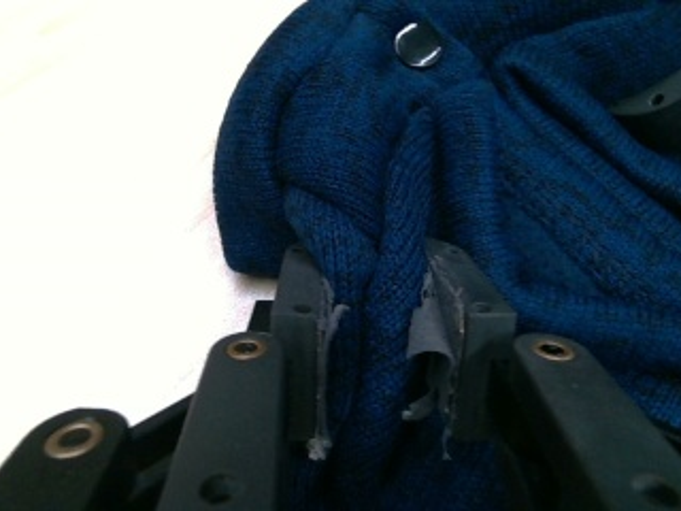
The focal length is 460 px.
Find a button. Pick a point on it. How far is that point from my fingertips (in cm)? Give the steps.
Where the fingertips would meet: at (374, 282), depth: about 11.2 cm
Button: at (420, 41), depth: about 11.6 cm
Ahead = object depth - fingertip depth = 11.6 - 11.2 = 0.4 cm
Right of the fingertips: about 1.2 cm
Down from the fingertips: about -6.1 cm
Straight-line distance = sqrt(ahead^2 + right^2 + down^2) = sqrt(0.4^2 + 1.2^2 + (-6.1)^2) = 6.2 cm
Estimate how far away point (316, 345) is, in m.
0.071
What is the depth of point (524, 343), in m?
0.066
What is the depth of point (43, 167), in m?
0.131
